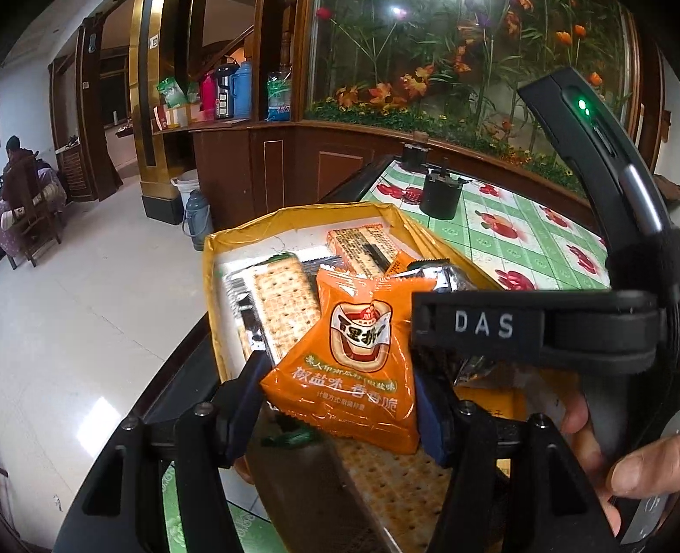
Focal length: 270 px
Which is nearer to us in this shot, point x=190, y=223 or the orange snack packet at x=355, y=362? orange snack packet at x=355, y=362
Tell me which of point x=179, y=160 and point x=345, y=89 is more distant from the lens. point x=179, y=160
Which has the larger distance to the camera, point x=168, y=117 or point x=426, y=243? point x=168, y=117
